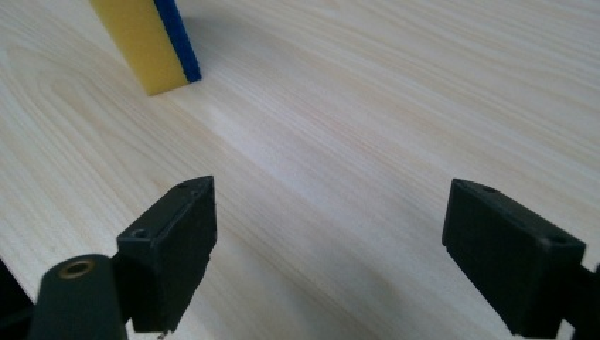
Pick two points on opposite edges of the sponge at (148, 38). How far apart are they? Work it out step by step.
Actual span ≈ 3.4 cm
Endpoints: (118, 50), (183, 25)
Span in pixels = √((183 - 118)² + (50 - 25)²) = 70 px
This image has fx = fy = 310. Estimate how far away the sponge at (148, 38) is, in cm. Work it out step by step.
Depth = focal length × actual span / span in pixels = 310 × 3.4 / 70 = 15.1 cm
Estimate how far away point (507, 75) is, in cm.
18.5
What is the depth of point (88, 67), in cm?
19.3
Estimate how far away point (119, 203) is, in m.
0.148
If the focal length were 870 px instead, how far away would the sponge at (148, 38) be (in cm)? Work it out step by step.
Depth = focal length × actual span / span in pixels = 870 × 3.4 / 70 = 42.3 cm
